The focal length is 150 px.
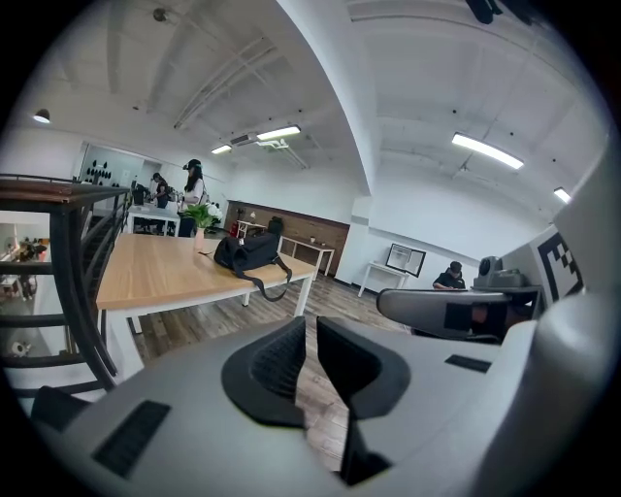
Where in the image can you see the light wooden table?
(155, 278)

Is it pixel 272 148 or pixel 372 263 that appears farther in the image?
pixel 272 148

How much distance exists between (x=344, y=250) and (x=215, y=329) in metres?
2.866

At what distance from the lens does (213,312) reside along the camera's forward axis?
1.249 m

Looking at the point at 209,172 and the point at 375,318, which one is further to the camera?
the point at 209,172

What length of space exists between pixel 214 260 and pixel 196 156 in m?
5.805

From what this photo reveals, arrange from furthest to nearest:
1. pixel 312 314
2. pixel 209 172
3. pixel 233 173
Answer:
pixel 233 173, pixel 209 172, pixel 312 314

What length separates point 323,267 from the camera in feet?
11.992

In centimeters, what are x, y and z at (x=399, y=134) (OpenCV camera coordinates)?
(170.8, -218.4, 214.7)

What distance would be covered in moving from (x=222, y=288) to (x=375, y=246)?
3.131 metres

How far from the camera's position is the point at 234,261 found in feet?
1.907

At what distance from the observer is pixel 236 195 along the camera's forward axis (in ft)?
16.578

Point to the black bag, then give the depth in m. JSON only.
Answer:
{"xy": [248, 253], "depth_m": 0.713}

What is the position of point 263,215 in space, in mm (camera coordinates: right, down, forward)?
(-1523, -1057, 4556)

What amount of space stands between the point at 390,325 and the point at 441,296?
241.1cm

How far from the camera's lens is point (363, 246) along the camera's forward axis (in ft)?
10.339

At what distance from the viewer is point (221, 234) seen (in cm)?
470.7

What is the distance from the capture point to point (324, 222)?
371.2cm

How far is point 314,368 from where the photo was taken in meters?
0.968
